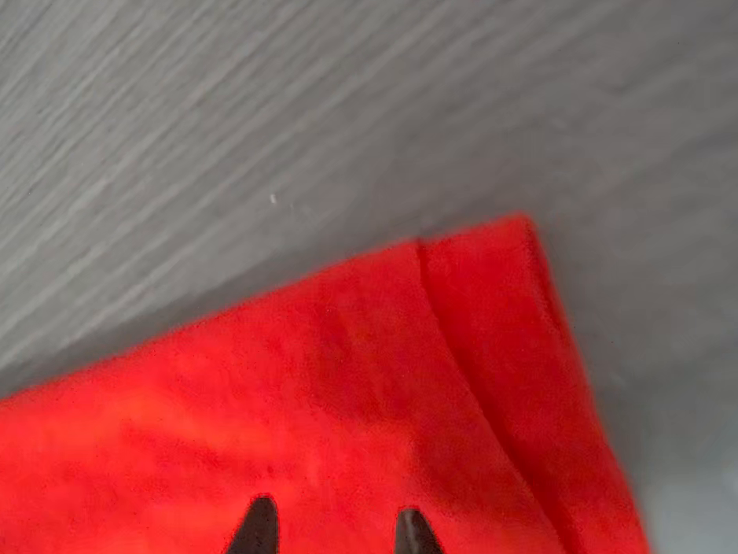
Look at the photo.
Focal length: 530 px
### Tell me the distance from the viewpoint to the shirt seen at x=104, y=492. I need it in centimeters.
About 14.2 centimeters.

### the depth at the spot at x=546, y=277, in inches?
Somewhere near 3.9 inches.

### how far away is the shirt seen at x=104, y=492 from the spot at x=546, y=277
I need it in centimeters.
About 12.4 centimeters.

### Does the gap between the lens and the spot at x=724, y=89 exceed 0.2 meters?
No.

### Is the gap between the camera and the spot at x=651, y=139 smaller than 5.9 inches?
Yes.

